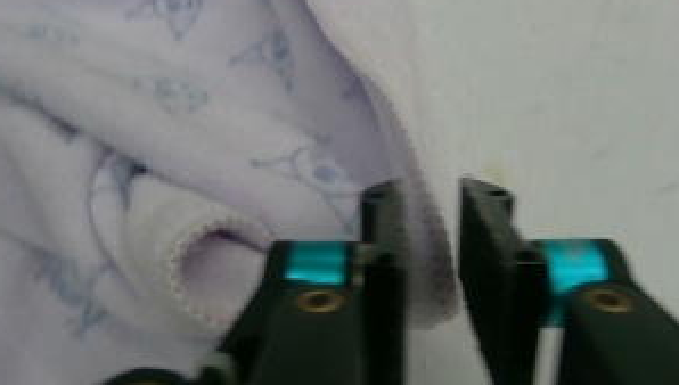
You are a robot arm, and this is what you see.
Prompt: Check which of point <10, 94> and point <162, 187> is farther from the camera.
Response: point <10, 94>

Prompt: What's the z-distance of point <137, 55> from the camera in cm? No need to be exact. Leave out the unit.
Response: 20

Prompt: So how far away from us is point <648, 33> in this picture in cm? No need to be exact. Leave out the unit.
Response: 19

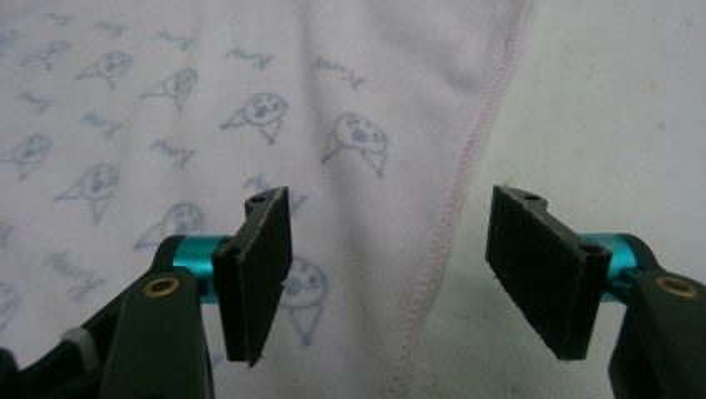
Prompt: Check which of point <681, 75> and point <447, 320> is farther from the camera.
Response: point <681, 75>

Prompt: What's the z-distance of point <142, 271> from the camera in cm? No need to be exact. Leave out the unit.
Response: 13

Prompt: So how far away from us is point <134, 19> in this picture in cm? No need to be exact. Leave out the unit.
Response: 22

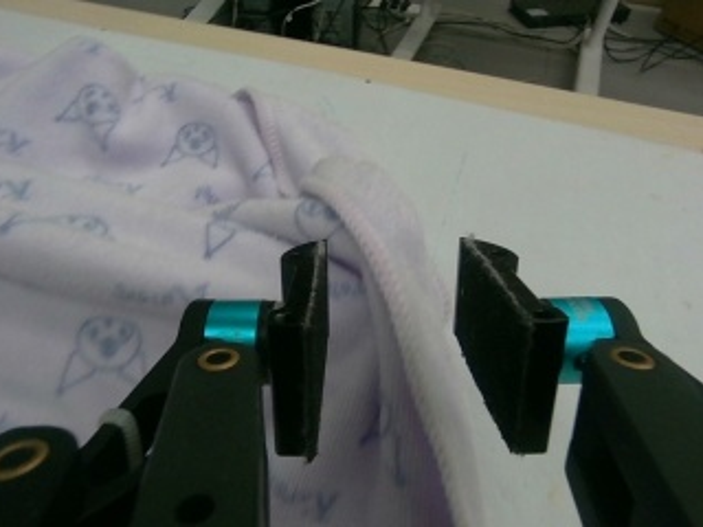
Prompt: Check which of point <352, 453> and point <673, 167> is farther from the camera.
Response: point <673, 167>

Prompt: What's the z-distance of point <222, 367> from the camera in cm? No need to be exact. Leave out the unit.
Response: 7

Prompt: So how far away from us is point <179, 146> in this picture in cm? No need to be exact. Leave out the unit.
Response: 22

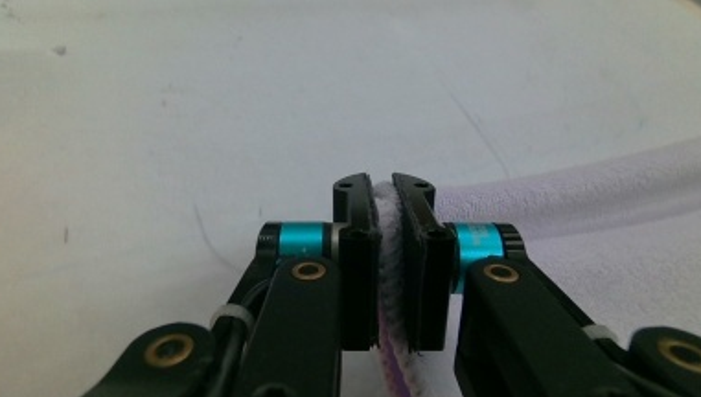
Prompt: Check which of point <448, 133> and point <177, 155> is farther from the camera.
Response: point <448, 133>

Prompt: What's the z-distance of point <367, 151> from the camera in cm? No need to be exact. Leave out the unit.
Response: 19

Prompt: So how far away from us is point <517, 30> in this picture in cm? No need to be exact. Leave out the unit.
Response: 29

